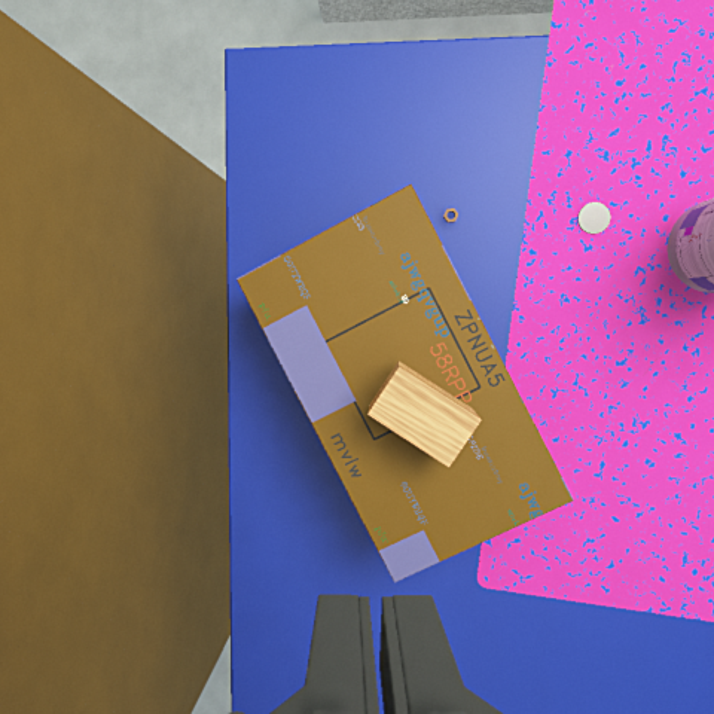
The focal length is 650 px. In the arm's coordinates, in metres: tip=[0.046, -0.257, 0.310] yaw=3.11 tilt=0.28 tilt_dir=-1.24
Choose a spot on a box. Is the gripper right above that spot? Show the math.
Box: at (351, 347)
Where the gripper would land: (386, 421)
Offset right in the picture ≈ -0.022 m
Offset up in the picture ≈ 0.040 m
Picture right, in the arm's axes = (cos(yaw), sin(yaw)) = (cos(3.11), sin(3.11)) = (-1.000, 0.032)
Picture up, in the arm's axes = (-sin(yaw), cos(yaw)) = (-0.032, -1.000)
Move = offset right × picture right + offset up × picture up = -0.022 × (-1.000, 0.032) + 0.040 × (-0.032, -1.000) = (0.021, -0.041) m
Target = tip + move = (0.046, -0.257) + (0.021, -0.041) = (0.067, -0.298) m
Length of the move = √(0.021² + (-0.041)²) = 0.046 m
Lined up (within 0.02 m)? 0.046 ≥ 0.02, so no
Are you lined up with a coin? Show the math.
Coin: at (594, 217)
Where the gripper would land: (386, 421)
Offset right in the picture ≈ 0.150 m
Offset up in the picture ≈ 0.131 m
Picture right, in the arm's axes = (cos(yaw), sin(yaw)) = (cos(3.11), sin(3.11)) = (-1.000, 0.032)
Picture up, in the arm's axes = (-sin(yaw), cos(yaw)) = (-0.032, -1.000)
Move = offset right × picture right + offset up × picture up = 0.150 × (-1.000, 0.032) + 0.131 × (-0.032, -1.000) = (-0.154, -0.126) m
Target = tip + move = (0.046, -0.257) + (-0.154, -0.126) = (-0.108, -0.383) m
Length of the move = √((-0.154)² + (-0.126)²) = 0.199 m
Lined up (within 0.02 m)? 0.199 ≥ 0.02, so no
